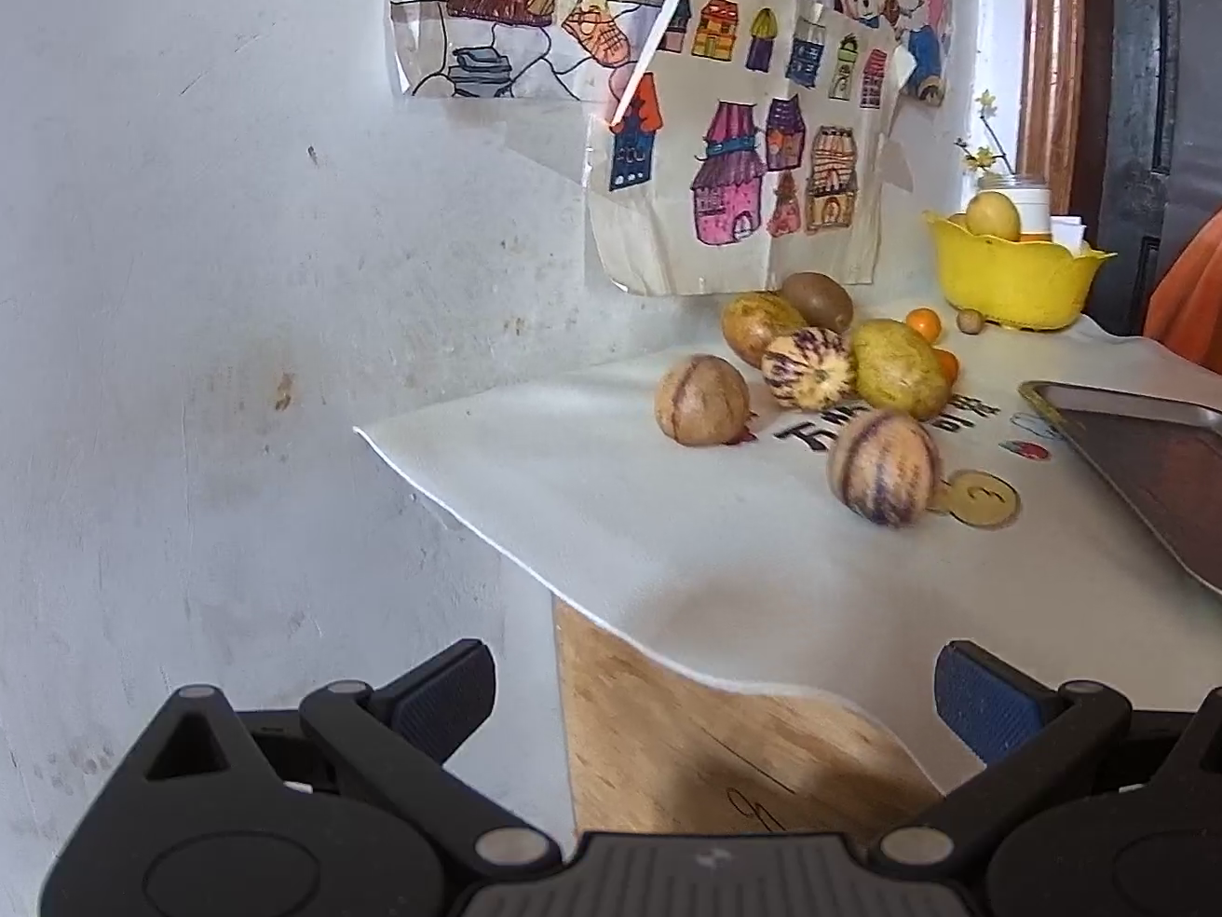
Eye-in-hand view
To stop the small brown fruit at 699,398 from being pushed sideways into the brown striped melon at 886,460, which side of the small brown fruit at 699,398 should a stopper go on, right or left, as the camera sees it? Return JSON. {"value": "right"}
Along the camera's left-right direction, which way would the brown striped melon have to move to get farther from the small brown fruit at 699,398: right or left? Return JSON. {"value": "right"}
